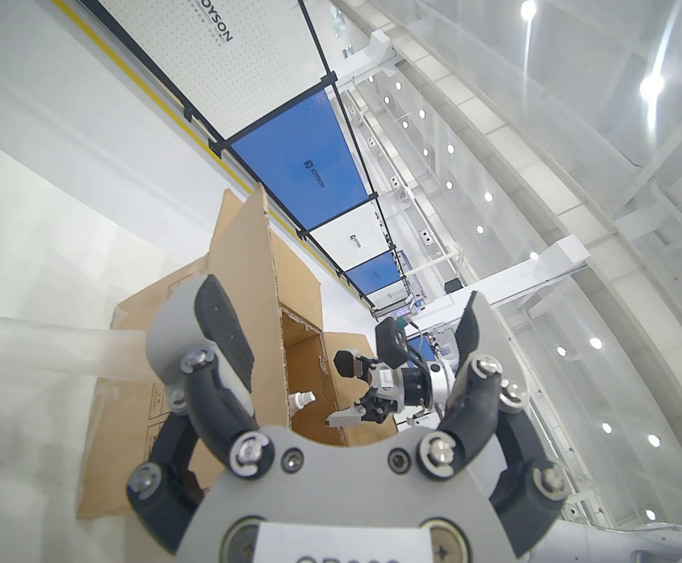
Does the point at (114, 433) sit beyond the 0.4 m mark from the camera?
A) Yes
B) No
B)
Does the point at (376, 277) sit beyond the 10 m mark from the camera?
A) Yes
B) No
B)
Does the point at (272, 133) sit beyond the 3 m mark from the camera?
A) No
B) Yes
A)
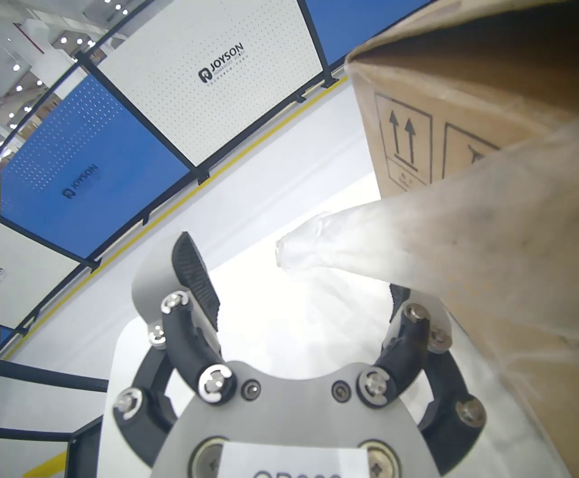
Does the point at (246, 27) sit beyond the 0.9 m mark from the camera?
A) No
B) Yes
B)
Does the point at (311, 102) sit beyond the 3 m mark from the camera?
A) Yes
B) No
B)
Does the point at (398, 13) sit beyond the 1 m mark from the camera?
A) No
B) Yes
B)
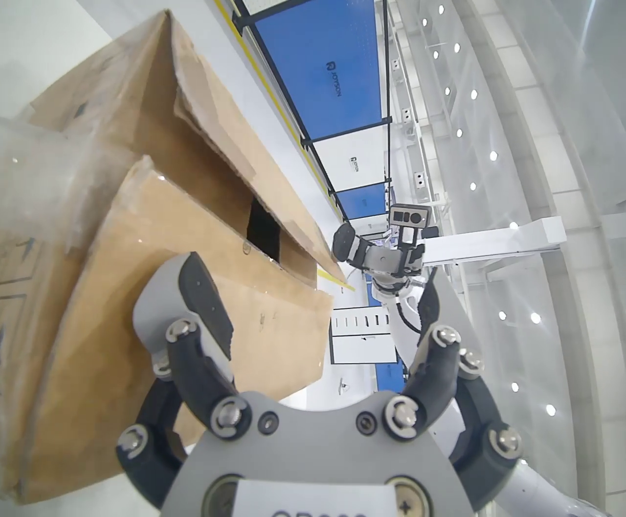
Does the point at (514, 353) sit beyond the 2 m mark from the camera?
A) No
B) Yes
B)
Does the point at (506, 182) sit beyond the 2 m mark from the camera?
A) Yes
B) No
A)
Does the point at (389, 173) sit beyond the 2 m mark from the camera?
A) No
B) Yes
B)
